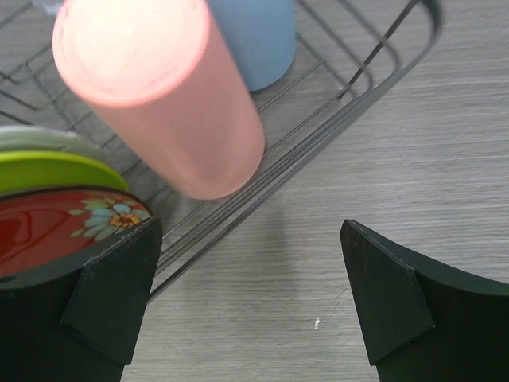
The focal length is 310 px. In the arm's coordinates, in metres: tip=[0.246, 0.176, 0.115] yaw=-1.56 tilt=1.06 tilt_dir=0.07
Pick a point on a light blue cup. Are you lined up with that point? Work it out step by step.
Light blue cup: pixel (257, 28)
Spot straight below the gripper: (264, 236)
Offset right in the picture: about 0.001 m
Offset up in the picture: about 0.120 m
Picture right, in the arm's axes = (cos(yaw), sin(yaw)) = (cos(-1.56), sin(-1.56)) = (0.011, -1.000)
Picture up, in the arm's axes = (-sin(yaw), cos(yaw)) = (1.000, 0.011)
Move = offset right * picture right + offset up * picture up = 0.001 * (0.011, -1.000) + 0.120 * (1.000, 0.011) = (0.120, 0.000) m
Goal = tip + move = (0.246, 0.176) + (0.120, 0.000) = (0.366, 0.176) m
Length of the move = sqrt(0.120^2 + 0.000^2) = 0.120 m
Lined up (within 0.02 m)? 0.120 >= 0.02, so no
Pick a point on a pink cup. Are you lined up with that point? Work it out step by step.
Pink cup: pixel (149, 64)
Spot straight below the gripper: (264, 236)
Offset right in the picture: about -0.032 m
Offset up in the picture: about 0.058 m
Picture right, in the arm's axes = (cos(yaw), sin(yaw)) = (cos(-1.56), sin(-1.56)) = (0.011, -1.000)
Picture up, in the arm's axes = (-sin(yaw), cos(yaw)) = (1.000, 0.011)
Move = offset right * picture right + offset up * picture up = -0.032 * (0.011, -1.000) + 0.058 * (1.000, 0.011) = (0.058, 0.033) m
Goal = tip + move = (0.246, 0.176) + (0.058, 0.033) = (0.304, 0.209) m
Length of the move = sqrt(0.058^2 + 0.033^2) = 0.067 m
Lined up (within 0.02 m)? 0.067 >= 0.02, so no
